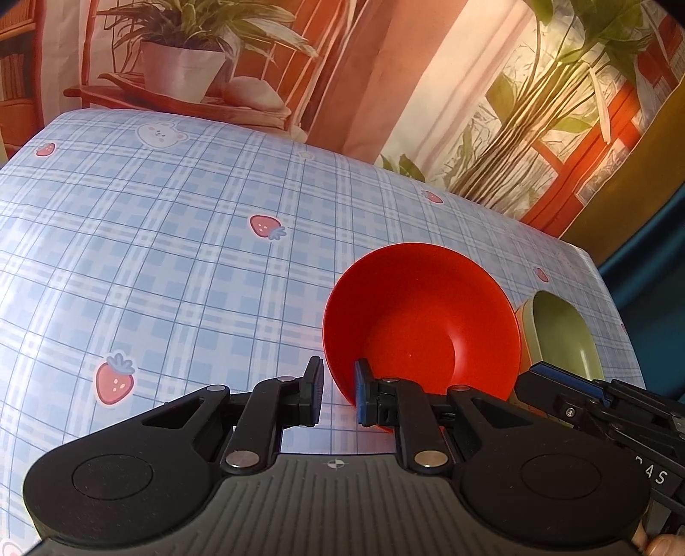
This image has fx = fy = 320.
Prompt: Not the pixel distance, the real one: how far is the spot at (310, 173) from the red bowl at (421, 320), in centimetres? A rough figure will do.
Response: It's about 19 centimetres.

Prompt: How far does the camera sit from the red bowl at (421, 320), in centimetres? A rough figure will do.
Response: Looks like 20 centimetres.

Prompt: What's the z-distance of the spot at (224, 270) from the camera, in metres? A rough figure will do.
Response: Somewhere near 0.21 metres.

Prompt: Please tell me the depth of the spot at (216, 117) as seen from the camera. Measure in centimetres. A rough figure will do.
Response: The spot at (216, 117) sits about 40 centimetres away.

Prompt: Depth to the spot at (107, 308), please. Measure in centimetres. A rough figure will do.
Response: The spot at (107, 308) sits about 16 centimetres away.

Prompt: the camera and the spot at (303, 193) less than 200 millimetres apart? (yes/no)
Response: no

